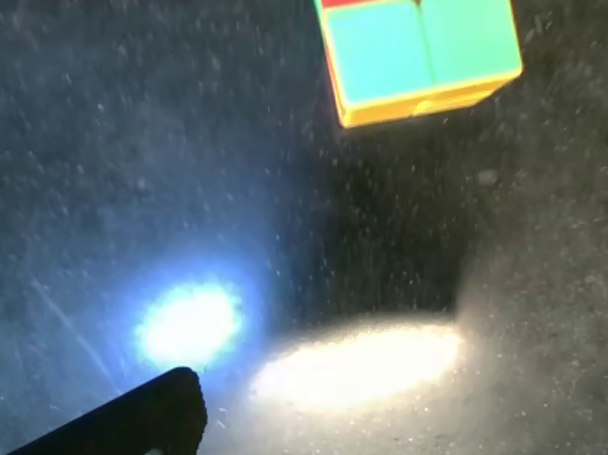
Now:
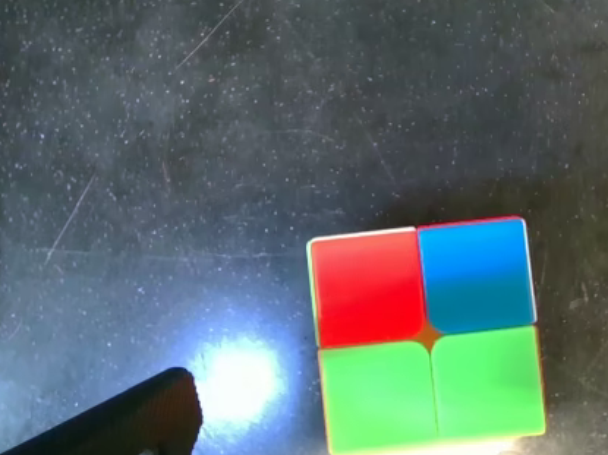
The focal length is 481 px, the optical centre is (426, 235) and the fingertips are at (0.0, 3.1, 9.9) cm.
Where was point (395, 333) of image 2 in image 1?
out of view
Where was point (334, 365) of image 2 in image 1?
[339, 23]
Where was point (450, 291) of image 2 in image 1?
out of view
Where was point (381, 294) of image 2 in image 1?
out of view
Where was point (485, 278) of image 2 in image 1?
out of view
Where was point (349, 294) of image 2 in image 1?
out of view
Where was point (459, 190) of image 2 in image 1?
out of view
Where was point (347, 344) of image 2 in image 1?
[348, 3]
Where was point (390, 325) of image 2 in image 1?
out of view
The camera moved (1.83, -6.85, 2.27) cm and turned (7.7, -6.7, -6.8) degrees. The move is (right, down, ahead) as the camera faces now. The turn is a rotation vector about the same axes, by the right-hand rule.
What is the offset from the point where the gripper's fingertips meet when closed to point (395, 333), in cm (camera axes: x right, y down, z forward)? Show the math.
Same point in image 1: out of view, so can't triangulate
Depth: about 10.8 cm
Right of the camera = (x - centre x) * depth / focal length = (395 - 426) * 10.8 / 481 = -0.7 cm
Down from the camera = (y - centre y) * depth / focal length = (333 - 235) * 10.8 / 481 = 2.2 cm
From the fingertips = (right, down, depth) - fingertips = (-0.7, 2.2, 10.8) - (0.0, 3.1, 9.9) = (-0.7, -0.9, 0.9) cm
Between the fingers? maybe
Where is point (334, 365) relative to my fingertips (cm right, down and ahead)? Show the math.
Same point in image 1: (339, 23)
Lens distortion: small
Without the rotation = (339, 23) rotated by (-7.7, 6.7, 6.8) degrees = (419, 93)
Parallax in y = 93 - 365 = -272 px
Pixels from centre = 93 - 235 = -142 px
Depth = (focal length * move down - pixels from centre * move ahead) / parallax = (481 * (-6.85) - (-142) * 2.27) / (-272) = (-3294.85 - (-322.34)) / (-272) = -2972.51 / (-272) = 10.9 cm
Right of the camera = (x - centre x) * depth / focal length = (334 - 426) * 10.9 / 481 = -2.1 cm
Down from the camera = (y - centre y) * depth / focal length = (365 - 235) * 10.9 / 481 = 2.9 cm
From the fingertips = (right, down, depth) - fingertips = (-2.1, 2.9, 10.9) - (0.0, 3.1, 9.9) = (-2.1, -0.2, 1.0) cm
Between the fingers? maybe
